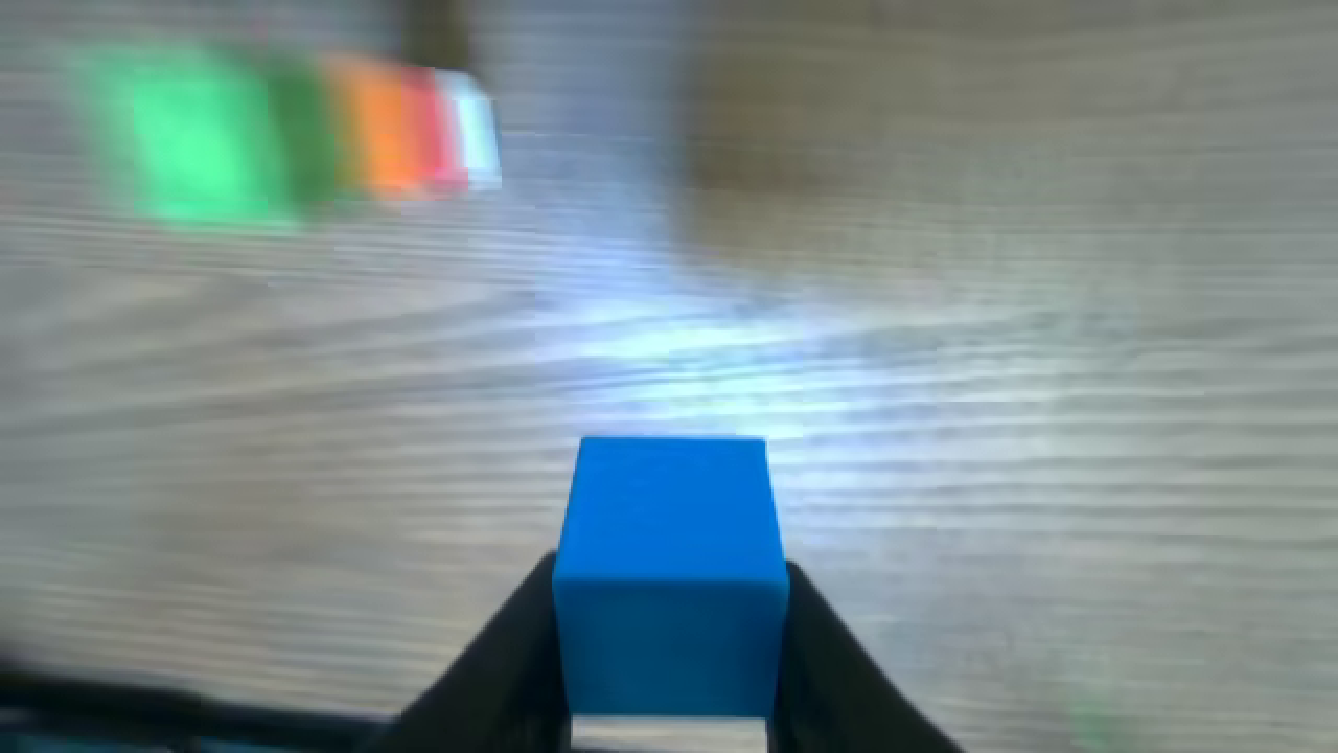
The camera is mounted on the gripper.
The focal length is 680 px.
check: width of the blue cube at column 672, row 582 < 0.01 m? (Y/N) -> N
